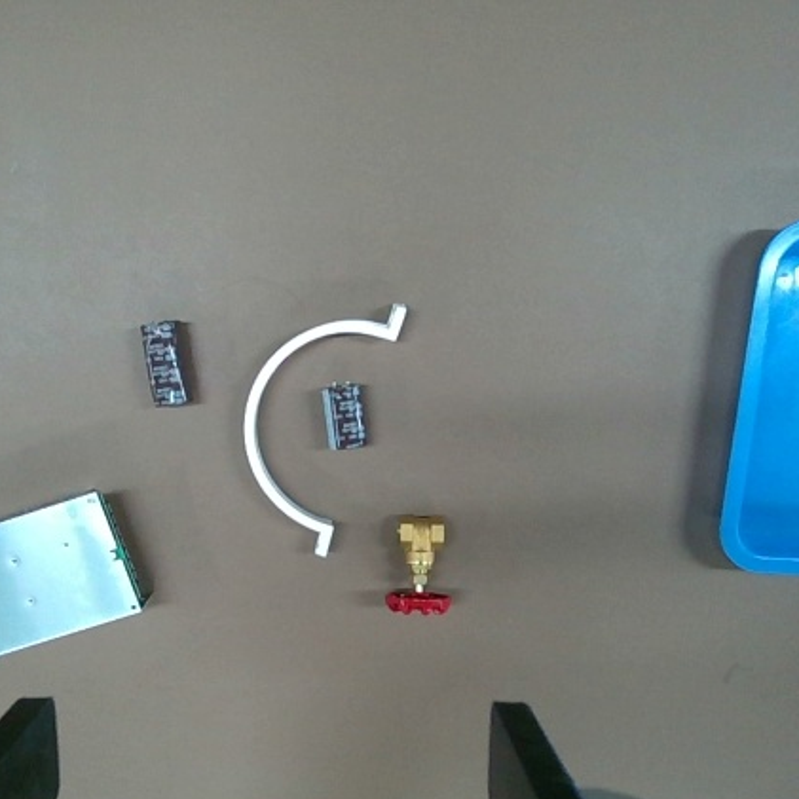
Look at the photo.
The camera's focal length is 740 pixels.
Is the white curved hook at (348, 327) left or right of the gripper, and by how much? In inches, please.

right by 1.2 in

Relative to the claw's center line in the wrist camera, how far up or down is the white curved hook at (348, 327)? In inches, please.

up by 5.0 in

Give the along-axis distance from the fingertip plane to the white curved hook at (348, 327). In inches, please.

~15.1 in

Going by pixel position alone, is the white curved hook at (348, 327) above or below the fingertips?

above

